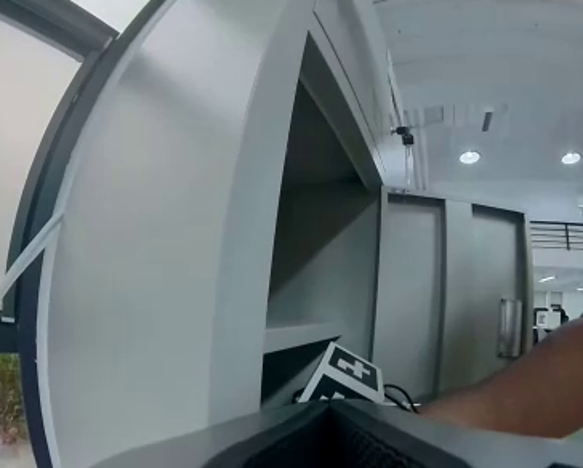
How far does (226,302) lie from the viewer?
3.35 inches

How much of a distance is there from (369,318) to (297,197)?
0.258 metres

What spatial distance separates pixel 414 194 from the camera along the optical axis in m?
0.351

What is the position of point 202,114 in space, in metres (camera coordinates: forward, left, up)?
(0.113, 0.043, 0.058)

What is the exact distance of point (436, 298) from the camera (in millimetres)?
305

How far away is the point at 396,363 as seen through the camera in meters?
0.290

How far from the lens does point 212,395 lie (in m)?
0.073

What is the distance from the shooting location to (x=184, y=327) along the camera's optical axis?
0.083m

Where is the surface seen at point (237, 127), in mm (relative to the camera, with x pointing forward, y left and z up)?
(102, 23, 45)

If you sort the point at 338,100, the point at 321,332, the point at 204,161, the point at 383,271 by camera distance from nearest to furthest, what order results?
the point at 204,161 < the point at 338,100 < the point at 321,332 < the point at 383,271

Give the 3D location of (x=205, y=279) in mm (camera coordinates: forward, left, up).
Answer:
(85, 31, -16)

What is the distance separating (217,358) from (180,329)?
0.062ft

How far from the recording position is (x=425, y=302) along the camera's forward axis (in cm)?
30.8

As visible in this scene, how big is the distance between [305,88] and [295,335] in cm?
23.1

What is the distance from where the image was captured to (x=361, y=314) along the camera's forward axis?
33.8 cm

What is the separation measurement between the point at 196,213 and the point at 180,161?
3.1 centimetres

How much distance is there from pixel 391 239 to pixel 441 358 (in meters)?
0.192

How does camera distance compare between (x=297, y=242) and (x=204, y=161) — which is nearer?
(x=204, y=161)

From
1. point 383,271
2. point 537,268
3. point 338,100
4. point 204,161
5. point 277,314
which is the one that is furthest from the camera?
point 537,268

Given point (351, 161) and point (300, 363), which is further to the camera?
point (300, 363)

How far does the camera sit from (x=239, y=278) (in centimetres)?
9.2

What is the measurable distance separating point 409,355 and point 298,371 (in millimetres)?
183

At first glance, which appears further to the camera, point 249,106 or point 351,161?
point 351,161
